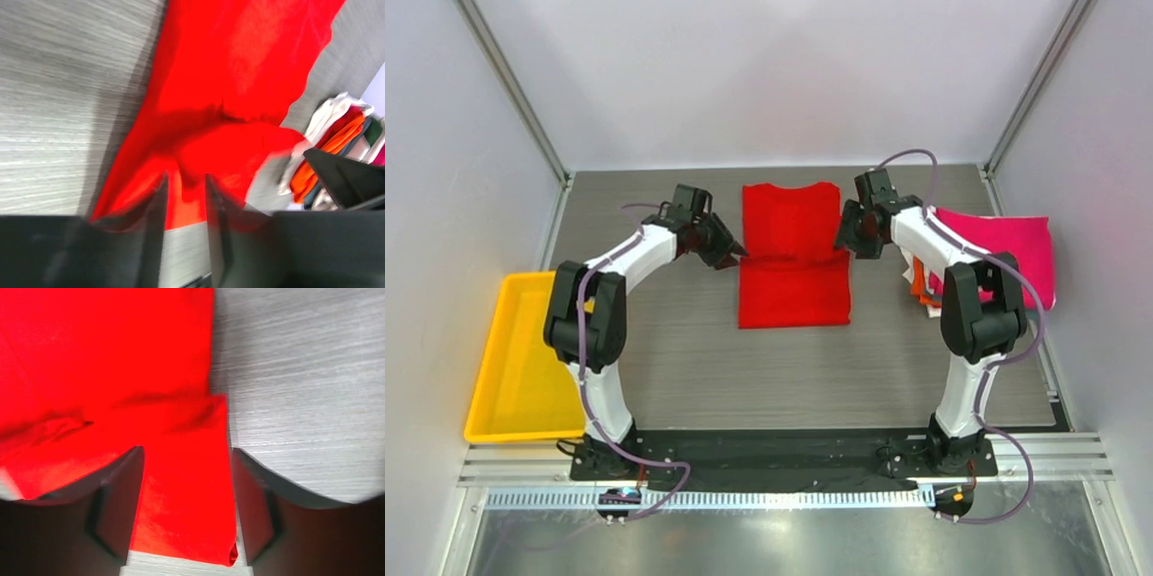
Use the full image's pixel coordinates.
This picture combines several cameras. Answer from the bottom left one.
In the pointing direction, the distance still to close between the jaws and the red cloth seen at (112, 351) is 8.9 centimeters.
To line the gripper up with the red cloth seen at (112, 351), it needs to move 6.0 centimeters to the left.
